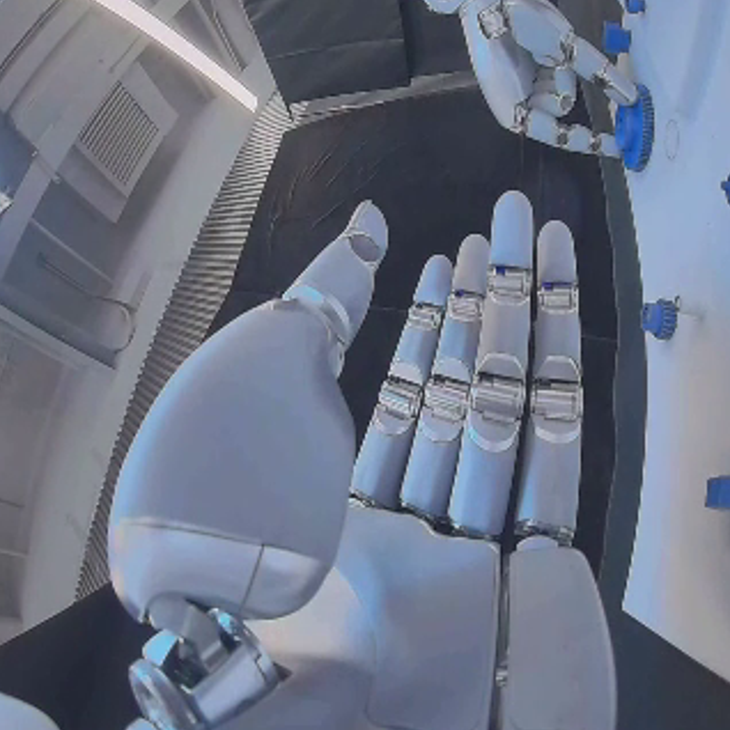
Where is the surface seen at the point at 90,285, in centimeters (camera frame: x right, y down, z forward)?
(-165.8, -35.0, 141.3)

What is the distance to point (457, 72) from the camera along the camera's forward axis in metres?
1.02

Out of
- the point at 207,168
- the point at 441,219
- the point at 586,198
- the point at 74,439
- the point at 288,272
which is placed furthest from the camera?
the point at 207,168

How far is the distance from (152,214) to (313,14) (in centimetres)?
142.9

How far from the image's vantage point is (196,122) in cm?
177.2

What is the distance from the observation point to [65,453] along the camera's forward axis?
1.33 m

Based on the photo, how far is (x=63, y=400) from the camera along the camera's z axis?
1353 millimetres

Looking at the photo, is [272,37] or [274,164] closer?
[272,37]

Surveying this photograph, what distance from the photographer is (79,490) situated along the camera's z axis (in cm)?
128.8

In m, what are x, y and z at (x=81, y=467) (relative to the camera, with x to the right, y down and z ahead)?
(-1.626, 0.528, 1.328)

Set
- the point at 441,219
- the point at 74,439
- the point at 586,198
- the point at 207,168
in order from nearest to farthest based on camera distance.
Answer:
the point at 586,198, the point at 441,219, the point at 74,439, the point at 207,168

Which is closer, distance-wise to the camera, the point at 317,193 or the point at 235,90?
the point at 317,193

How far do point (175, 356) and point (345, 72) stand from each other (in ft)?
4.28

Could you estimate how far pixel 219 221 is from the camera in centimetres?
148.7

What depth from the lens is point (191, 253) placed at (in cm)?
154.2

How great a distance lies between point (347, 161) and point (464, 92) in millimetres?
499

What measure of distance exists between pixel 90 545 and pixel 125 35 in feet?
7.39

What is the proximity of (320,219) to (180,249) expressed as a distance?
106.6 centimetres

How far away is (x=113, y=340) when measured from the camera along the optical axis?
1536mm

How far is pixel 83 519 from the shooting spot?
122.7 centimetres

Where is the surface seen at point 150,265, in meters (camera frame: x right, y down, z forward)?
(-1.341, -0.483, 1.625)

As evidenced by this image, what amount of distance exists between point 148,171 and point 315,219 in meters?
1.42

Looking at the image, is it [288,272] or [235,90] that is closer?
[288,272]
